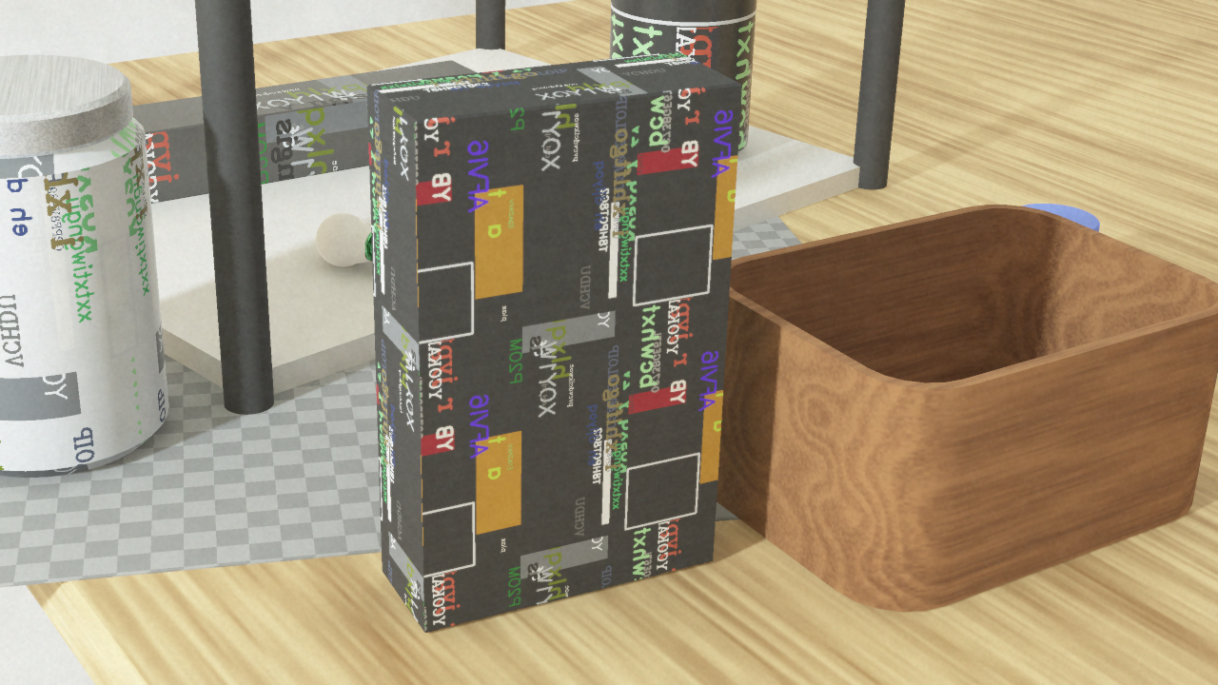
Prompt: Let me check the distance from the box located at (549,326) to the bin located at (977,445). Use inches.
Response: 5.5

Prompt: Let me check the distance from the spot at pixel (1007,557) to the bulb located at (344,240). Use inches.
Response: 13.2

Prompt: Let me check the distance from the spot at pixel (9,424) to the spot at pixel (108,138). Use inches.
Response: 4.2

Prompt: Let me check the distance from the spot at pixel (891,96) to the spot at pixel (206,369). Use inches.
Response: 15.9

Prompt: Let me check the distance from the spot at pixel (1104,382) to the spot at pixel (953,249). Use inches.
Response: 4.8

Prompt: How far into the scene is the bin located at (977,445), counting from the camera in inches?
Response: 21.3

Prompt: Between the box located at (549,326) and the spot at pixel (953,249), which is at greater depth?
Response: spot at pixel (953,249)

